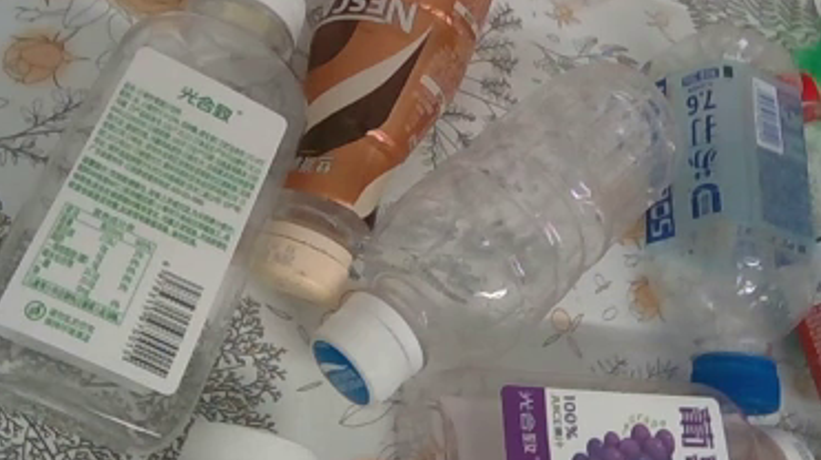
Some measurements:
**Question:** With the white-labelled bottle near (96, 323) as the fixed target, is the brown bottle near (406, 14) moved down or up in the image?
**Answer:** down

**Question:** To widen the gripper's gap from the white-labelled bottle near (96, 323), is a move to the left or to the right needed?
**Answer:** right

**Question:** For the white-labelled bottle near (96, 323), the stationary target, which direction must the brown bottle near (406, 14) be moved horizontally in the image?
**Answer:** left

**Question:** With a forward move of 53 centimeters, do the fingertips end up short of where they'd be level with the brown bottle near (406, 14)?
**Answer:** no

